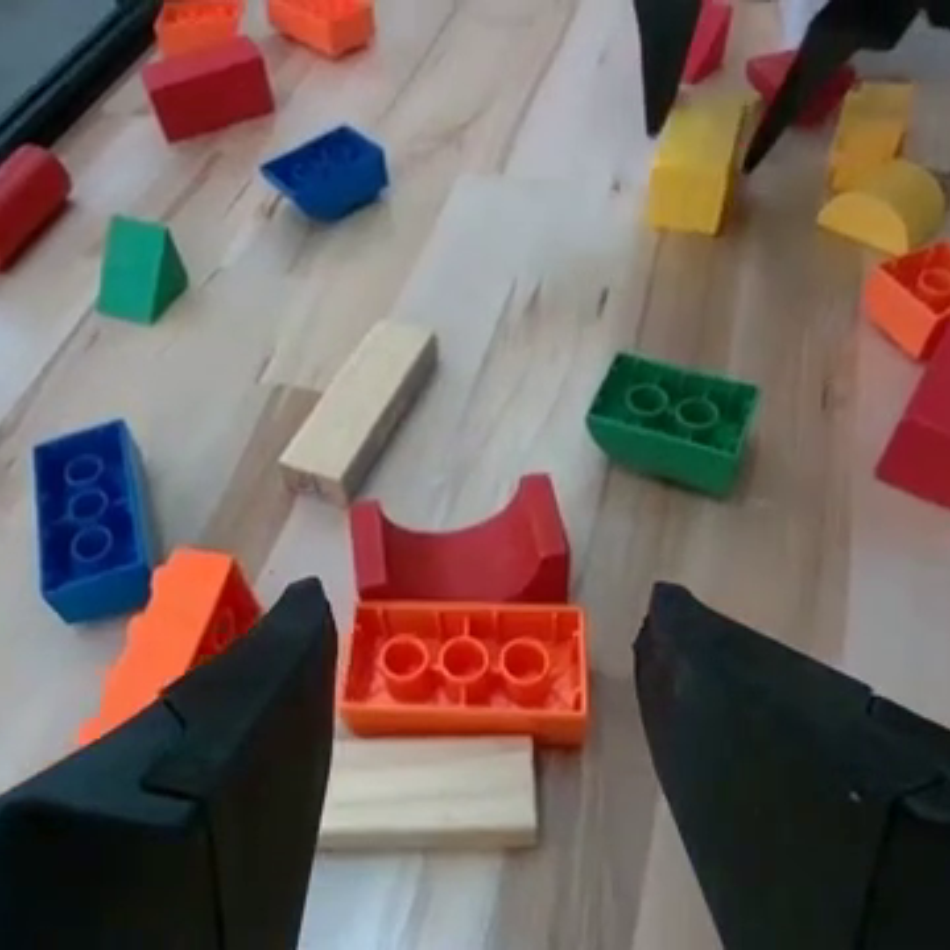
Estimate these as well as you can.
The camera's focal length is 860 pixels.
In the gripper frame, how far must I translate up or down so I'm aligned with the orange block at (463, 668)? Measure in centimetres. down 7.1
How far is the red arch-shaped block at (463, 552) beyond where the jaws currently end, along the gripper axis? Measure in centimetres. 14.3
What distance along the pointing axis separates the jaws from the orange block at (463, 668)? Measure in centimetres. 10.4
